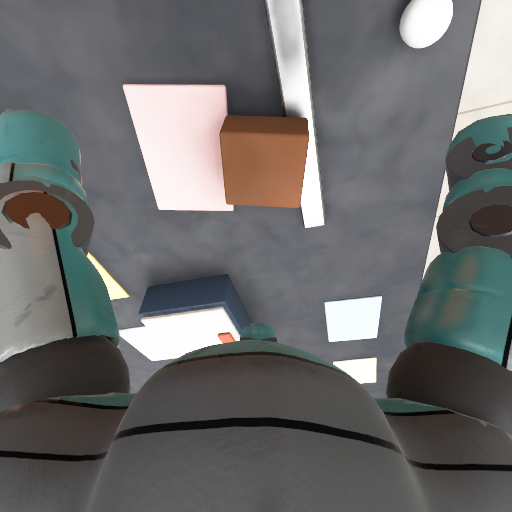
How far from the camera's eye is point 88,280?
2.59 inches

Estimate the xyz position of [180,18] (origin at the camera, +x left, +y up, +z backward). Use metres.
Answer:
(0.038, 0.120, -0.151)

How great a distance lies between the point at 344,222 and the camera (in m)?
0.244

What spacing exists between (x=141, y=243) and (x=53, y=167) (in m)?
0.194

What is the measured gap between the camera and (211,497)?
0.025 m

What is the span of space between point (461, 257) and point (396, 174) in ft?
0.551

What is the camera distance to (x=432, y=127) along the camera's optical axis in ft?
0.615

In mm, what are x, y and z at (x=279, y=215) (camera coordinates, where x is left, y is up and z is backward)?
(-19, 33, -240)

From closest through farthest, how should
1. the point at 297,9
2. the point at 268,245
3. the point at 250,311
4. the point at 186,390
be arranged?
1. the point at 186,390
2. the point at 297,9
3. the point at 268,245
4. the point at 250,311

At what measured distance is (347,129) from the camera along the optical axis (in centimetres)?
18.9

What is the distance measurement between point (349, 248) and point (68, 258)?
236 mm

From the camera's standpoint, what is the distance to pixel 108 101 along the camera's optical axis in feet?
0.591

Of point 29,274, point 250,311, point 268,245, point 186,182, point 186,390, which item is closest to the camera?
point 186,390

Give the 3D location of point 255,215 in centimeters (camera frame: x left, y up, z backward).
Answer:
(0.0, 3.3, -24.1)

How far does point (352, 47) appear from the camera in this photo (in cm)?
15.8

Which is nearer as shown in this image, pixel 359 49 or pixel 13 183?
pixel 13 183

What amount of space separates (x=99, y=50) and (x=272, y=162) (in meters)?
0.111

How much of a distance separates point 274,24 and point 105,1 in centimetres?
8.4

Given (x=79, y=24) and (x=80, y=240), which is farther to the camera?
(x=79, y=24)

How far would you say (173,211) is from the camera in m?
0.240

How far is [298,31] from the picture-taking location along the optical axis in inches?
5.85

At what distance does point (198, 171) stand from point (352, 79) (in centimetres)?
11.1

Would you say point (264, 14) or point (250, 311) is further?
point (250, 311)
